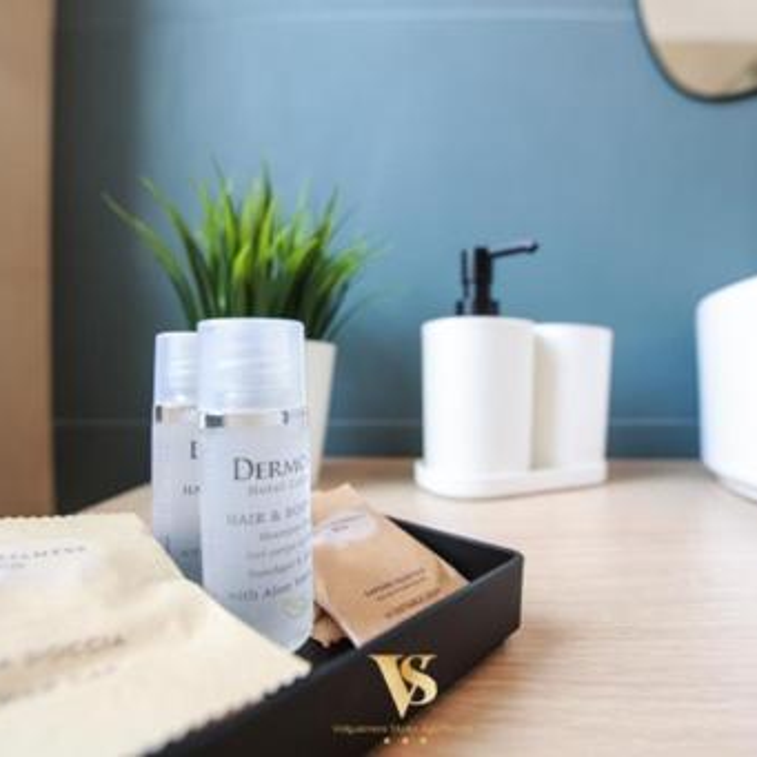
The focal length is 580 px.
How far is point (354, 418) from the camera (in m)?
0.44
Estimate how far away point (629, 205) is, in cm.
43.4
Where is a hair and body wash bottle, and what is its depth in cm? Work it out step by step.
Pixel: (256, 473)
Endpoints: (245, 318), (269, 638)
Span in pixels = √((269 − 245)² + (638 − 318)²) = 321 px
Actual span ≈ 9.2 cm
Distance = focal length × actual span ÷ span in pixels = 580 × 9.2 ÷ 321 = 16.6 cm
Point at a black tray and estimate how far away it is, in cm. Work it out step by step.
Pixel: (356, 675)
Endpoints: (169, 755), (520, 573)
Span in pixels = √((520 − 169)² + (755 − 573)²) = 395 px
Actual span ≈ 10.0 cm
Distance = focal length × actual span ÷ span in pixels = 580 × 10.0 ÷ 395 = 14.7 cm
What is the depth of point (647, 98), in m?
0.44
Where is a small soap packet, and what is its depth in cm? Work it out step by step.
Pixel: (369, 569)
Endpoints: (311, 505), (411, 613)
Span in pixels = √((411 − 311)² + (613 − 505)²) = 147 px
Actual span ≈ 5.0 cm
Distance = focal length × actual span ÷ span in pixels = 580 × 5.0 ÷ 147 = 19.7 cm
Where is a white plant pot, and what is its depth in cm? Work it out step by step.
Pixel: (318, 396)
Endpoints: (316, 480), (320, 342)
Span in pixels = √((320 − 316)² + (480 − 342)²) = 138 px
Actual span ≈ 8.3 cm
Distance = focal length × actual span ÷ span in pixels = 580 × 8.3 ÷ 138 = 34.9 cm
